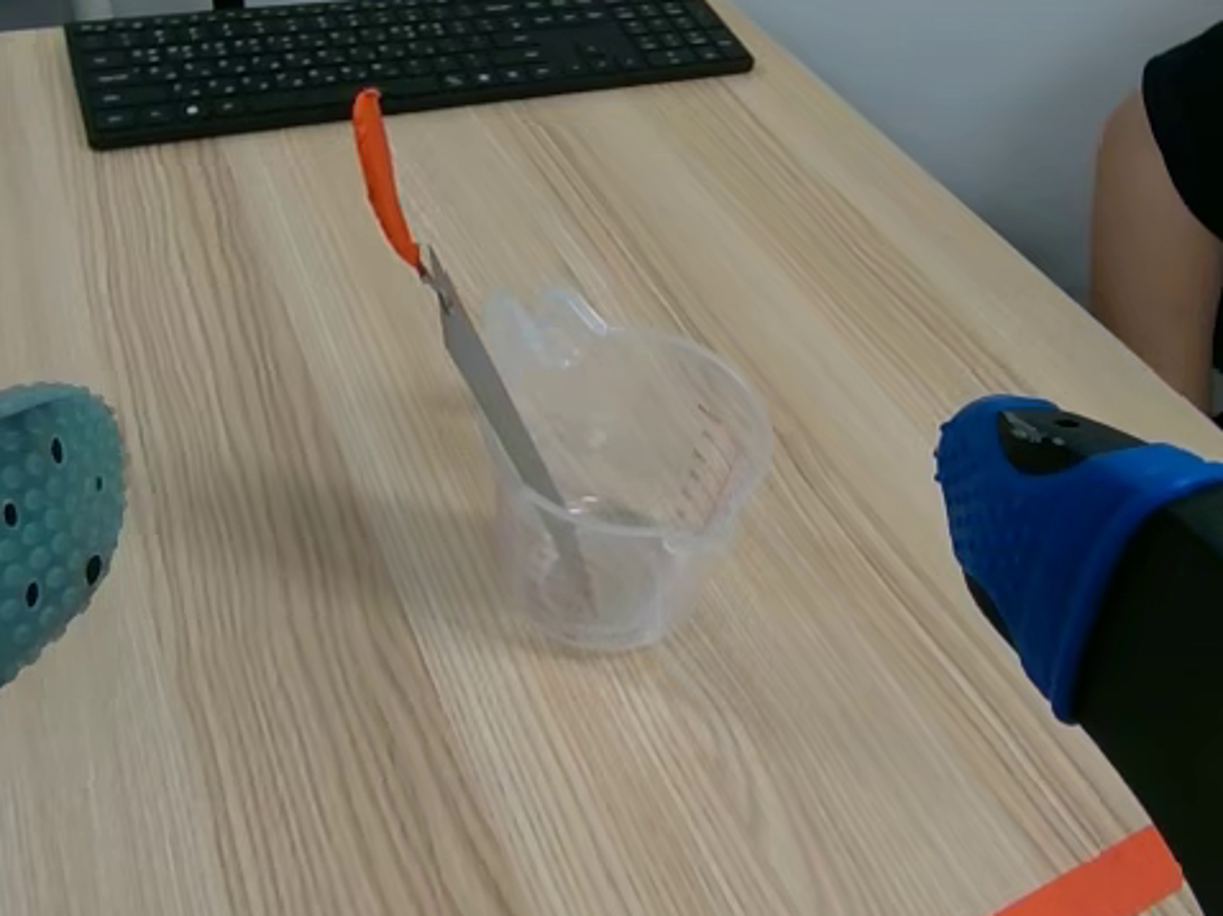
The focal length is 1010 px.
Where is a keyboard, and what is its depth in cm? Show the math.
Pixel: (402, 49)
Edge pixels: (74, 87), (729, 28)
Apparent size = √((729 - 74)² + (87 - 28)²) = 658 px
Real size ≈ 41.2 cm
Depth = focal length · real size / apparent size = 1010 · 41.2 / 658 = 63.2 cm
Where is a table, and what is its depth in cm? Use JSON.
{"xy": [252, 822], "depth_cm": 30.9}
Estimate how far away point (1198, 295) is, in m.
0.636
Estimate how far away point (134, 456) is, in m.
0.398
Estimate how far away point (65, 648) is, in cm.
34.1
